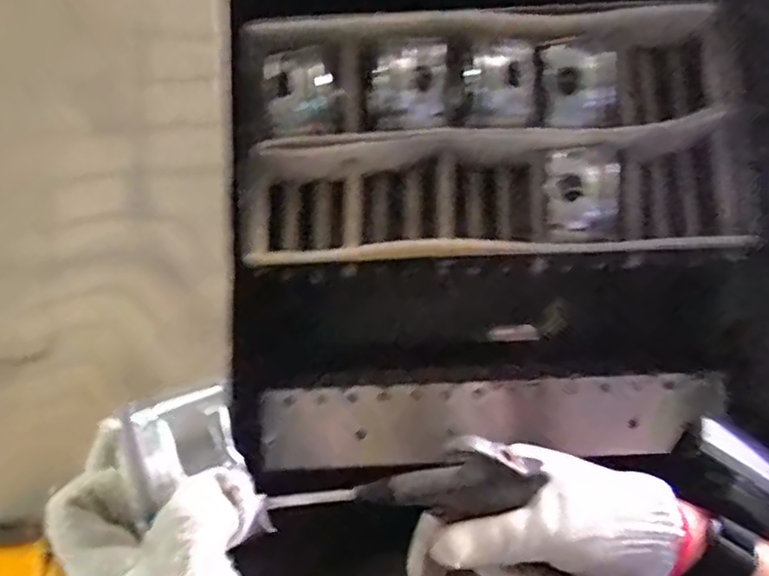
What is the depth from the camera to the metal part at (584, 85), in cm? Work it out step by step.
Opposite edges: (578, 42), (578, 126)
Real size across the view ≈ 7.1 cm
Size in the image = 126 − 42 = 84 px
Focal length ≈ 640 px
Distance = focal length × real size / size in the image = 640 × 7.1 / 84 = 54.1 cm
